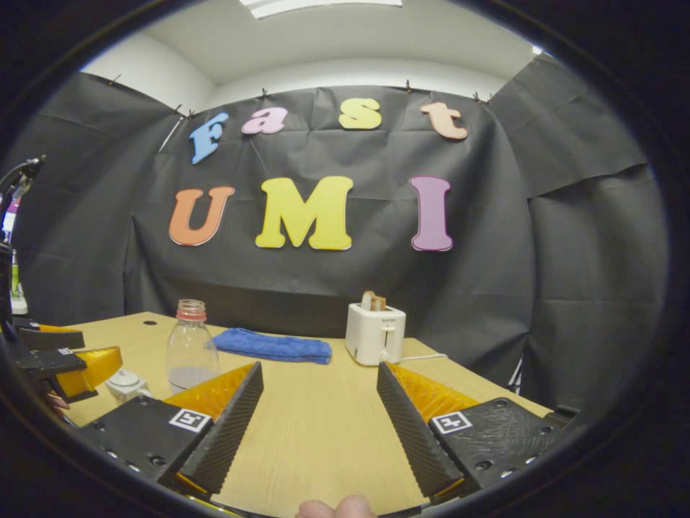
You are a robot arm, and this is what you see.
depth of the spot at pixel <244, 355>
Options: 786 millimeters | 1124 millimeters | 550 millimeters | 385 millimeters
550 millimeters
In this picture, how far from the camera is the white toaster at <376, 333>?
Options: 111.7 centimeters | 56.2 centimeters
56.2 centimeters
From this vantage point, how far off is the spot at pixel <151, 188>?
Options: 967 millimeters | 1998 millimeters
967 millimeters
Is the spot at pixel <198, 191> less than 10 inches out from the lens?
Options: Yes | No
No
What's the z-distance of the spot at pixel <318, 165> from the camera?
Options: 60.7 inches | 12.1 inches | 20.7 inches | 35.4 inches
35.4 inches
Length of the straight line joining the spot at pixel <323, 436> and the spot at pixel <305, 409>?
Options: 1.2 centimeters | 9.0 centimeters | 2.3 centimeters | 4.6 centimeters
9.0 centimeters
